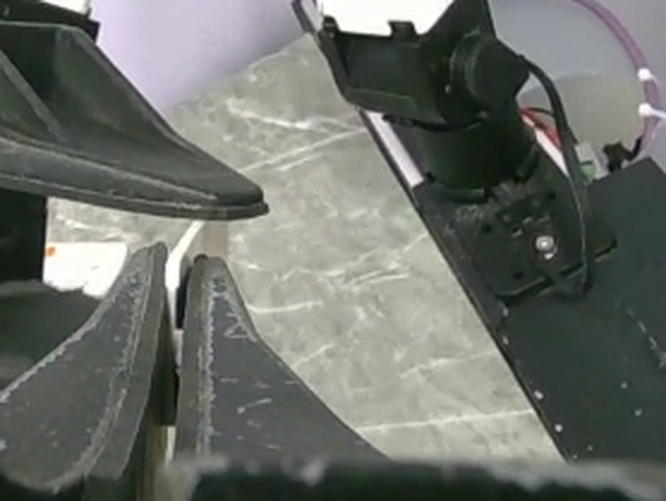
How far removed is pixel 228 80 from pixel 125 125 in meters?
0.59

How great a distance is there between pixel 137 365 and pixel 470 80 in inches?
15.63

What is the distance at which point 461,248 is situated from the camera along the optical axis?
0.56 metres

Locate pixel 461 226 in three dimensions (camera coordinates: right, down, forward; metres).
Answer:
(0.074, -0.015, 0.563)

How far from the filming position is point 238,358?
105mm

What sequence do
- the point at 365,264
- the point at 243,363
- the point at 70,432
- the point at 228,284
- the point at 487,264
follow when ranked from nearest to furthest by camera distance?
the point at 70,432, the point at 243,363, the point at 228,284, the point at 487,264, the point at 365,264

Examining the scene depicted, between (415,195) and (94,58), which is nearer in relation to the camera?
(94,58)

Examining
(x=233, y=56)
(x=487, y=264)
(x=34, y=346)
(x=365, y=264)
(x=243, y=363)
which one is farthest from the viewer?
(x=233, y=56)

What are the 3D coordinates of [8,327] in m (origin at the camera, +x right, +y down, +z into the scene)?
(-0.066, 0.016, 0.188)

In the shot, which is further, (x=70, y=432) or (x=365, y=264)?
(x=365, y=264)

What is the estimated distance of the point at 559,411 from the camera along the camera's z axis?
1.567ft

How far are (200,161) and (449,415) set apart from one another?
0.35 metres

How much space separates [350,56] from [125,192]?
0.35 m

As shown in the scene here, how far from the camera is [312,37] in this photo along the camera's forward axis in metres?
0.77

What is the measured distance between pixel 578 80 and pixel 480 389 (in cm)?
22.9

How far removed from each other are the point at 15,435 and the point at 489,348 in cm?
45.3

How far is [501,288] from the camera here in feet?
1.73

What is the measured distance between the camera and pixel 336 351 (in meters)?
0.55

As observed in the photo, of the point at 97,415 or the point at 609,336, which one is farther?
the point at 609,336

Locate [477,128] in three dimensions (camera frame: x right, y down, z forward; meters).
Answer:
(0.079, -0.068, 0.524)

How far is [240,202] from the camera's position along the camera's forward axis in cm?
16.3

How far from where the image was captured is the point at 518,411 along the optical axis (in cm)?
48.8

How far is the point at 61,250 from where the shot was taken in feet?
2.19
